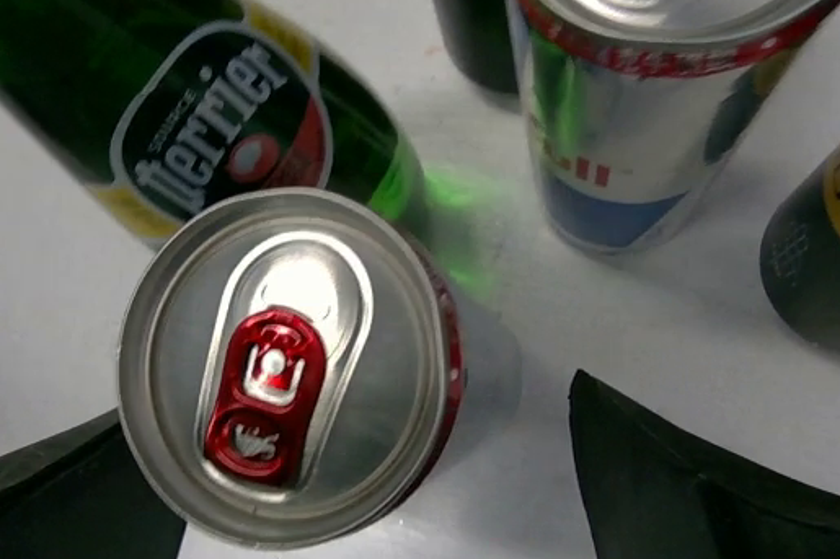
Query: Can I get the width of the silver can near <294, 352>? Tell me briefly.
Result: Looks like 49 mm.
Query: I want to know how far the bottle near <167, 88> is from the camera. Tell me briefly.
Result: Approximately 98 mm.
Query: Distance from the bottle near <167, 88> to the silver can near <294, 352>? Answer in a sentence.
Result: It comes to 46 mm.
